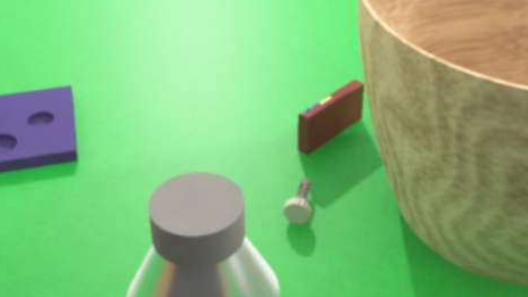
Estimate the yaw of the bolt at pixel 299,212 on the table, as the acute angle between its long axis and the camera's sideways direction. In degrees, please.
77 deg
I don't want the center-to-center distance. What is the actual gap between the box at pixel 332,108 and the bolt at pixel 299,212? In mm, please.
31 millimetres
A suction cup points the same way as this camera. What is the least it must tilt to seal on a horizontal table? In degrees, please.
52 deg
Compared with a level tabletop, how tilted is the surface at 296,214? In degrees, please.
90 deg
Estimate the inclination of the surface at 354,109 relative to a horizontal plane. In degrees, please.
90 deg
